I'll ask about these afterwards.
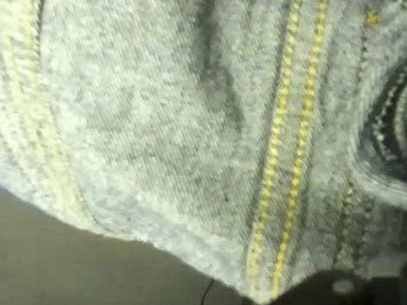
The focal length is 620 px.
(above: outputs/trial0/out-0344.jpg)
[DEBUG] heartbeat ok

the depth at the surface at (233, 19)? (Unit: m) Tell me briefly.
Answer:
Roughly 0.19m.
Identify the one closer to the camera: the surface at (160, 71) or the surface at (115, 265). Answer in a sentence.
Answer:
The surface at (160, 71) is the nearer one.
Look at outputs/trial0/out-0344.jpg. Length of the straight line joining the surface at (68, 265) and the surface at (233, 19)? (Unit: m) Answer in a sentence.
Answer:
The distance is about 2.68m.
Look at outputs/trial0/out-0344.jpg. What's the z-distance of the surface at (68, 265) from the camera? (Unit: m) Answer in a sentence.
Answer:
It's 2.75m away.
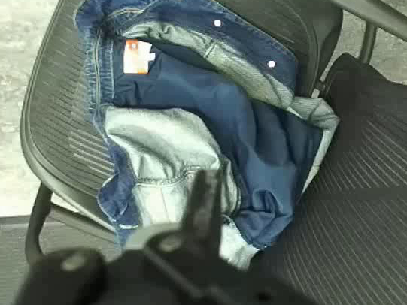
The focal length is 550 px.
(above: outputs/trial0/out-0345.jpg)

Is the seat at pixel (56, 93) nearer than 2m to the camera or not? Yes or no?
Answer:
Yes
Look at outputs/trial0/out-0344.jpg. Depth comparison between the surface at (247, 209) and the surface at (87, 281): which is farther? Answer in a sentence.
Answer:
That's the surface at (87, 281).
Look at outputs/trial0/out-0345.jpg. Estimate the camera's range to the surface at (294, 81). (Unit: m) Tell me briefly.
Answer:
0.86m or so.
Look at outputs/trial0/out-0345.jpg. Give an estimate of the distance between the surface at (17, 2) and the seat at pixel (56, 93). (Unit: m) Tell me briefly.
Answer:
About 0.50m apart.
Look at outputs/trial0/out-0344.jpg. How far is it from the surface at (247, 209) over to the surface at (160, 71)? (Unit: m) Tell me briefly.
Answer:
Roughly 0.05m.
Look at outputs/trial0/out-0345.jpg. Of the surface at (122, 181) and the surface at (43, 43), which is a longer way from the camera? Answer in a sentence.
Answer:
The surface at (43, 43) sits farther back.
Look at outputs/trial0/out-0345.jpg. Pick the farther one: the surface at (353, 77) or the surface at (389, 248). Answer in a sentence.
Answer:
The surface at (353, 77), it's more distant.
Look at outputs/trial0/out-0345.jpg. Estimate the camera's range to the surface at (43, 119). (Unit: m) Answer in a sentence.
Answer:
It's 0.96m away.
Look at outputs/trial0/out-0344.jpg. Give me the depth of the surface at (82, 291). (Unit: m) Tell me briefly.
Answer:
2.91m or so.
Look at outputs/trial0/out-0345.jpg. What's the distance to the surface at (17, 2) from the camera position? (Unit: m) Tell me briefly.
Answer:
About 1.34m.
